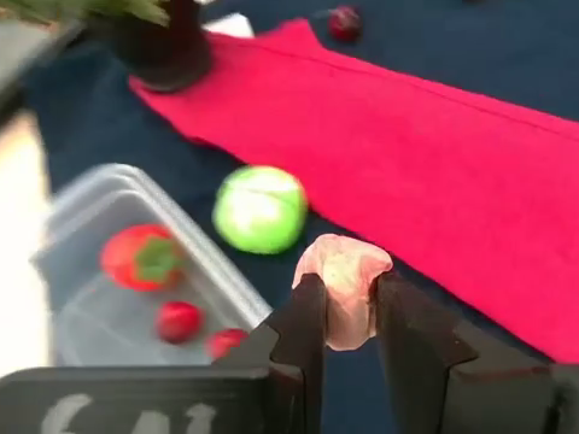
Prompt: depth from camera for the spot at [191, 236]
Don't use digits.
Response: twenty centimetres

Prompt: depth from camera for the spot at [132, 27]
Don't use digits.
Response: twenty-six centimetres

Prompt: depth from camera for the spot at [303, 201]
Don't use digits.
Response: twenty-two centimetres

